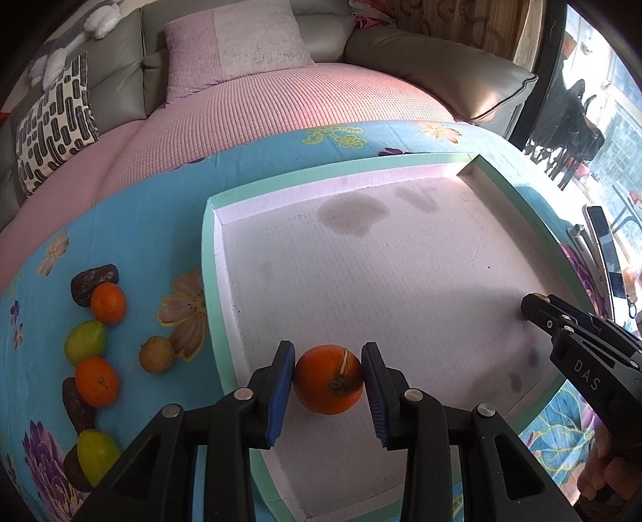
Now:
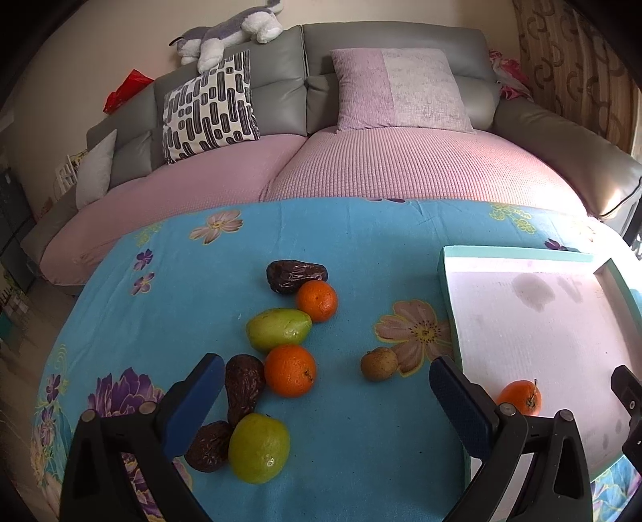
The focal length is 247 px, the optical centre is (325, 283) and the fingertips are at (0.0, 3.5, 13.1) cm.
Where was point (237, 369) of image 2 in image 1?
[65, 394]
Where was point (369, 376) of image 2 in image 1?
[149, 371]
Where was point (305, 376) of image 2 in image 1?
[101, 385]
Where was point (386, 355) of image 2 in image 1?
[152, 346]
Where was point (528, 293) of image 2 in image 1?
[344, 217]
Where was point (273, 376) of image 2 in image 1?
[81, 391]
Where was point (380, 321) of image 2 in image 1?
[162, 304]
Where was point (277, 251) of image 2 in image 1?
[89, 262]
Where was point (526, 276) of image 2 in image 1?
[342, 198]
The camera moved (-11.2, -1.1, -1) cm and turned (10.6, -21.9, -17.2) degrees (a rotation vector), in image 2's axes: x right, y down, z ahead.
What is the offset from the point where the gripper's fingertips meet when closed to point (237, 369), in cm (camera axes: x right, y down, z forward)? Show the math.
In image 1: (65, 394)
Lens distortion: too large to triangulate
Depth by eye ≈ 16.2 cm
Right of the camera ≈ -6.3 cm
Down from the camera ≈ 6.2 cm
Offset = (right, down, depth) - fingertips = (-6.3, 6.2, 16.2) - (0.0, 3.5, 13.1) = (-6.3, 2.7, 3.1) cm
Between the fingers? no
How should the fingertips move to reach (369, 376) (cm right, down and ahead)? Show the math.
In image 1: (149, 371)
Lens distortion: too large to triangulate
Depth by eye ≈ 16.4 cm
Right of the camera ≈ 3.1 cm
Down from the camera ≈ 6.6 cm
Offset = (right, down, depth) - fingertips = (3.1, 6.6, 16.4) - (0.0, 3.5, 13.1) = (3.1, 3.1, 3.3) cm
Between the fingers? no
